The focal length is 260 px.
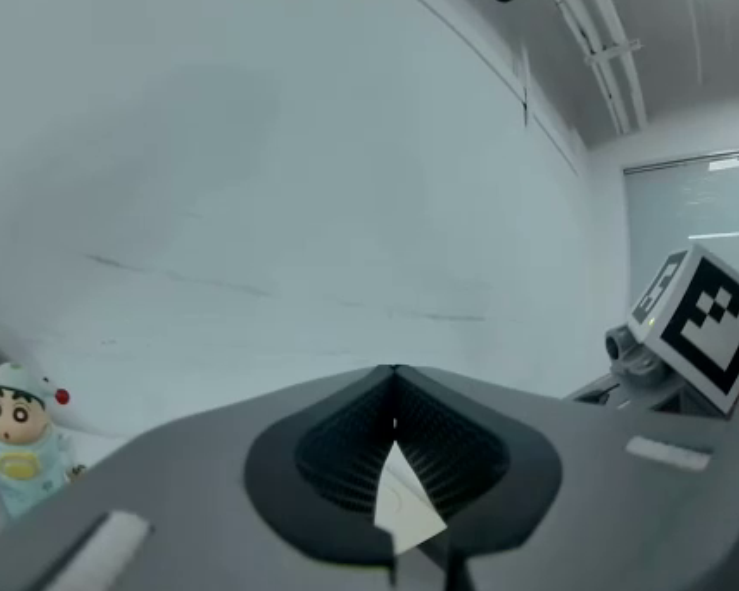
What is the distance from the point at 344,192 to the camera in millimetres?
520

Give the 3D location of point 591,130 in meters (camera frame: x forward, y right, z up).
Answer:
(1.581, 2.055, 1.419)

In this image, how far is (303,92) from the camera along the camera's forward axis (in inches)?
17.06

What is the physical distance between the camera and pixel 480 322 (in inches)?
32.11

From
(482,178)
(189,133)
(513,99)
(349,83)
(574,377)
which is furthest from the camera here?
(574,377)

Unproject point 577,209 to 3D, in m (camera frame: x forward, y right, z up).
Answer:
(1.401, 1.430, 0.525)

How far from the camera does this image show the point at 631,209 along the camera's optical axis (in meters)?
1.393

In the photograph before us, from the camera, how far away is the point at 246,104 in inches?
15.12

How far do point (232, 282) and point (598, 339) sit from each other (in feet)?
7.537

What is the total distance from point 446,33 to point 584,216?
1.647 meters

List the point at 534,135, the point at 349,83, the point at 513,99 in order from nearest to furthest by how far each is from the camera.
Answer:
the point at 349,83 < the point at 513,99 < the point at 534,135

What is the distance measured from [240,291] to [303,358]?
17.6 centimetres

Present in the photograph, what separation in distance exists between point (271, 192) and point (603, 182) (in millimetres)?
2507

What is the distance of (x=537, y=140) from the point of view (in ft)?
3.373

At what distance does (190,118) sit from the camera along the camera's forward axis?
34.1 centimetres

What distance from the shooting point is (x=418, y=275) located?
0.653 meters

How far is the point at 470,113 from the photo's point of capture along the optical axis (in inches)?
28.31

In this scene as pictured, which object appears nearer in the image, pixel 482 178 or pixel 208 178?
pixel 208 178

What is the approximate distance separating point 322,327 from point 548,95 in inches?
80.71

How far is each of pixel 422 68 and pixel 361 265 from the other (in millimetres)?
641

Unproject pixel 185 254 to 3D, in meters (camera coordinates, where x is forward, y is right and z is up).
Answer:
(0.384, -0.304, 0.054)

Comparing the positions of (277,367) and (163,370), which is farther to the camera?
(277,367)

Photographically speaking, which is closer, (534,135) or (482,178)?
(482,178)
